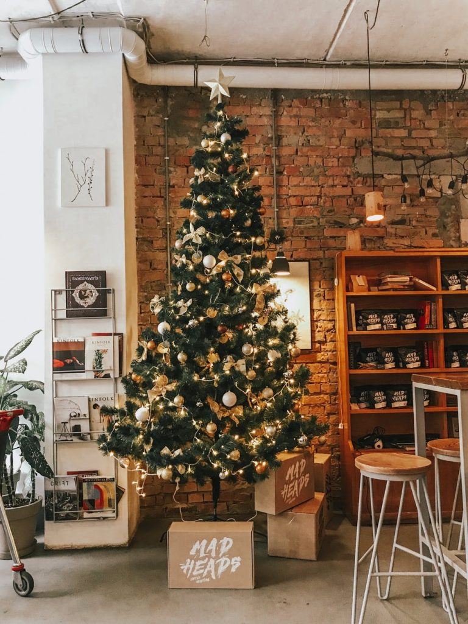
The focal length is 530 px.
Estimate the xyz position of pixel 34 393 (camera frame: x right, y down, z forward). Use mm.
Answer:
(-1488, 611, 3914)

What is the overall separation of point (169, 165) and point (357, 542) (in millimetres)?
3046

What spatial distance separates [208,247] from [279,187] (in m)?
1.33

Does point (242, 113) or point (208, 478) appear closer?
point (208, 478)

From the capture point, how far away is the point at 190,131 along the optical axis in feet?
13.7

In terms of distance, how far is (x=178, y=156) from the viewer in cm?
416

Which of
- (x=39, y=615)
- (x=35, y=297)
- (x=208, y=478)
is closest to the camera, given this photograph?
(x=39, y=615)

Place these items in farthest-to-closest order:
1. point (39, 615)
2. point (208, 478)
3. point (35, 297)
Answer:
1. point (35, 297)
2. point (208, 478)
3. point (39, 615)

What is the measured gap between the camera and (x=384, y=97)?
4.34 m

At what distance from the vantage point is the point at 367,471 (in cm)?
225

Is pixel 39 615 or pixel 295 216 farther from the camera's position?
pixel 295 216

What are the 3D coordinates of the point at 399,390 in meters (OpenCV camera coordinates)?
(1.25, 0.60, 3.96)

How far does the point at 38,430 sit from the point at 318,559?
1.96 metres

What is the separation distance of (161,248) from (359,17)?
2.13 metres

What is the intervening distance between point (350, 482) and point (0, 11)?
3.98 meters

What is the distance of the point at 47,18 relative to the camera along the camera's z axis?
138 inches

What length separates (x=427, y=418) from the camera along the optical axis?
4.12 meters

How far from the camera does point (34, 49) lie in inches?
137

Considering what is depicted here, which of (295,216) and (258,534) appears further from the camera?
(295,216)

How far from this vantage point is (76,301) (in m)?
3.48

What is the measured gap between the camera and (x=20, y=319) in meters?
3.95

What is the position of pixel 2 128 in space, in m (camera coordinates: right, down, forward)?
(-1.77, -1.40, 4.01)

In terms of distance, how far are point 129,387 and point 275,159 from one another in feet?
7.26
